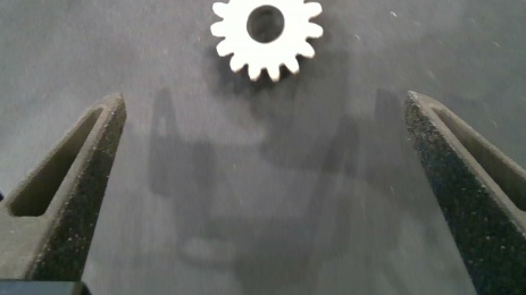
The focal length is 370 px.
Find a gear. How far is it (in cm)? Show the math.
Location: (267, 26)
Endpoints: (222, 20), (318, 25)
Apparent span = √((318 - 222)² + (25 - 20)²) = 96 px
Physical span ≈ 3.6 cm
Depth = focal length × physical span / apparent span = 370 × 3.6 / 96 = 13.9 cm
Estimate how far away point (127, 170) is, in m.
0.19
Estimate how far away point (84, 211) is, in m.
0.09
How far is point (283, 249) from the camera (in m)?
0.18
